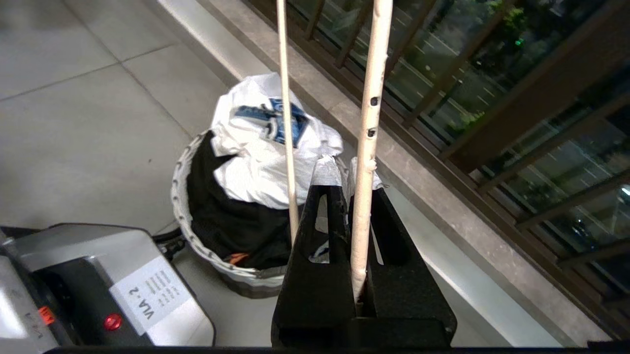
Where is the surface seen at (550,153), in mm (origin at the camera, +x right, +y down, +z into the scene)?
(480, -50, 652)

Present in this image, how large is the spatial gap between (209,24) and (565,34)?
3.115ft

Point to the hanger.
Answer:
[369,98]

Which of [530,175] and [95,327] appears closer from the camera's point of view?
[95,327]

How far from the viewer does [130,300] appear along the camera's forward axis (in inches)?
21.00

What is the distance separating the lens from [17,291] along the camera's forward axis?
32.6 cm

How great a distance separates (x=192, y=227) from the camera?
0.56 meters

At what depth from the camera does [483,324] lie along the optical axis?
90.6 centimetres

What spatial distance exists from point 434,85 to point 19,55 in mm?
1209

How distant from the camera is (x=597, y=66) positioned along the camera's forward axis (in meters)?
0.53

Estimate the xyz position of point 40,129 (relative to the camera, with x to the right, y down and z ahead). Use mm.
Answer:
(-765, -134, 874)

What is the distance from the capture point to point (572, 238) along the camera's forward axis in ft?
2.39

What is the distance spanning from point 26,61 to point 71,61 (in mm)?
109

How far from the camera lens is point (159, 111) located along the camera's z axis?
1.01 m

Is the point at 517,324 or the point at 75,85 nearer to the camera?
the point at 517,324

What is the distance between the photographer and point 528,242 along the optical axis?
0.75 meters

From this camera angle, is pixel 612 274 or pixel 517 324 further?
pixel 517 324

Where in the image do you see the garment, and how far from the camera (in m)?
(256, 162), 0.566 m

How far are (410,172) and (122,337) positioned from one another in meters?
0.69
